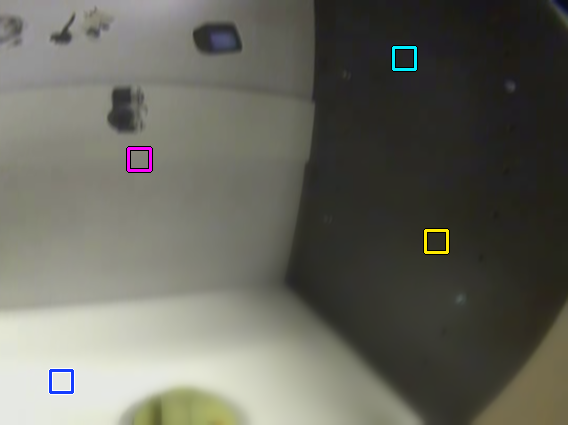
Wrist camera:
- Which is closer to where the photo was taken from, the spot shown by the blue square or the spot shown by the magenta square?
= spot shown by the blue square
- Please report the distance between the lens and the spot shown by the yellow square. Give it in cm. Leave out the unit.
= 22.5
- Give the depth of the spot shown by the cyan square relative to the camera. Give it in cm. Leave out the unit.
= 23.6
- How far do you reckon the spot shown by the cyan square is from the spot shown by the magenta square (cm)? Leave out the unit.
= 25.0
